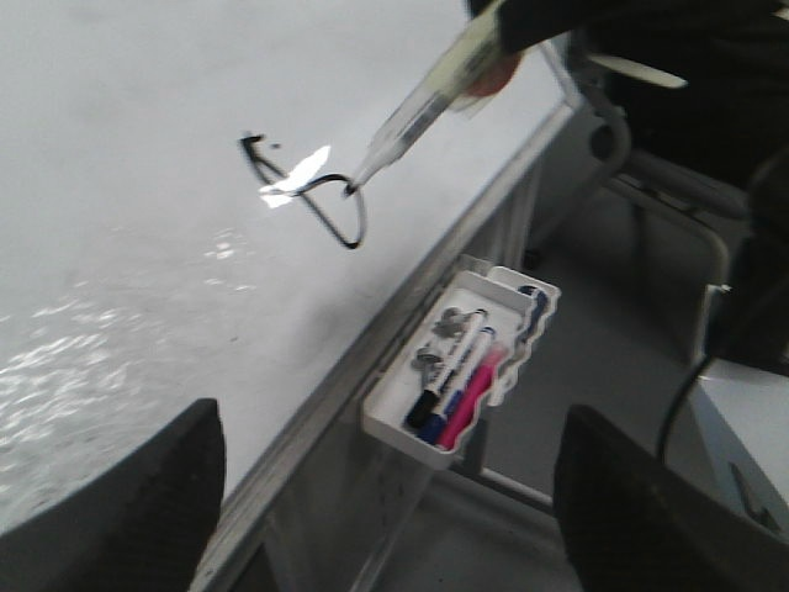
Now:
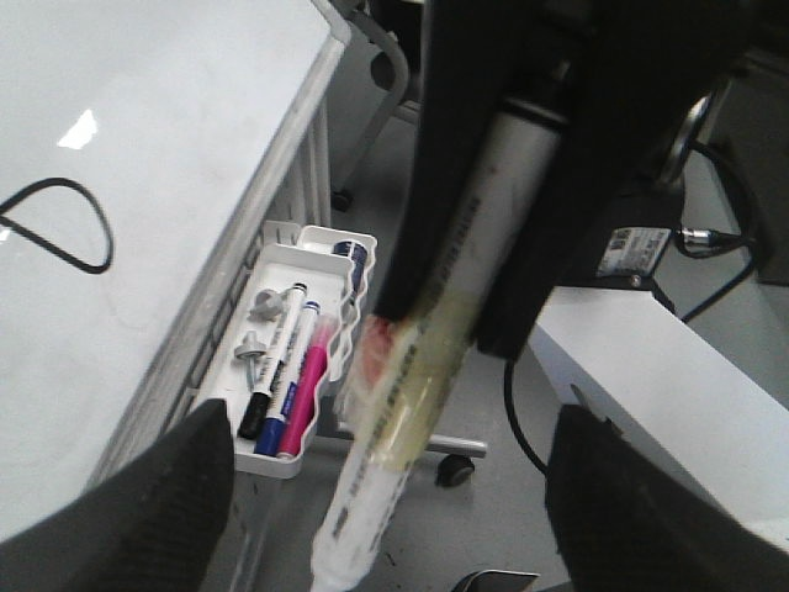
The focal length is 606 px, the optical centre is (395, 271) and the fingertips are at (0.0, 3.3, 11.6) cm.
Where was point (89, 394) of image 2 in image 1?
[326, 332]
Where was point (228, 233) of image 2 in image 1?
[442, 244]
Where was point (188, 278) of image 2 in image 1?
[405, 270]
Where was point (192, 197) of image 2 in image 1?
[423, 210]
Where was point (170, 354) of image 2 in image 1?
[383, 322]
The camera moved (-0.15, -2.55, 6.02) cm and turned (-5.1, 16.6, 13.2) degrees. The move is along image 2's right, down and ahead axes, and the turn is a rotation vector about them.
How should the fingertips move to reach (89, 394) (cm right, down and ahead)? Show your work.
Same point in image 1: (326, 332)
Lens distortion: small
Corrected for the turn = (326, 332) rotated by (5.1, -16.6, -13.2) degrees = (150, 317)
Disparity in y = 317 - 394 = -77 px
Pixels from centre = 317 - 271 = 46 px
Depth = (focal length * move down - pixels from centre * move ahead) / disparity = (606 * (-2.55) - 46 * 6.02) / (-77) = (-1545.3 - 276.92) / (-77) = -1822.22 / (-77) = 23.7 cm
Right of the camera = (x - centre x) * depth / focal length = (89 - 395) * 23.7 / 606 = -12.0 cm
Down from the camera = (y - centre y) * depth / focal length = (394 - 271) * 23.7 / 606 = 4.8 cm
From the fingertips = (right, down, depth) - fingertips = (-12.0, 4.8, 23.7) - (0.0, 3.3, 11.6) = (-12.0, 1.5, 12.1) cm
Is that point where the fingertips would close? no
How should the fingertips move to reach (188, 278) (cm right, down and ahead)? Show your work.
Same point in image 1: (405, 270)
Lens distortion: small
Corrected for the turn = (405, 270) rotated by (5.1, -16.6, -13.2) degrees = (219, 233)
Disparity in y = 233 - 278 = -45 px
Pixels from centre = 233 - 271 = -38 px
Depth = (focal length * move down - pixels from centre * move ahead) / disparity = (606 * (-2.55) - (-38) * 6.02) / (-45) = (-1545.3 - (-228.76)) / (-45) = -1316.54 / (-45) = 29.3 cm
Right of the camera = (x - centre x) * depth / focal length = (188 - 395) * 29.3 / 606 = -10.0 cm
Down from the camera = (y - centre y) * depth / focal length = (278 - 271) * 29.3 / 606 = 0.3 cm
From the fingertips = (right, down, depth) - fingertips = (-10.0, 0.3, 29.3) - (0.0, 3.3, 11.6) = (-10.0, -3.0, 17.7) cm
Is that point where the fingertips would close? no
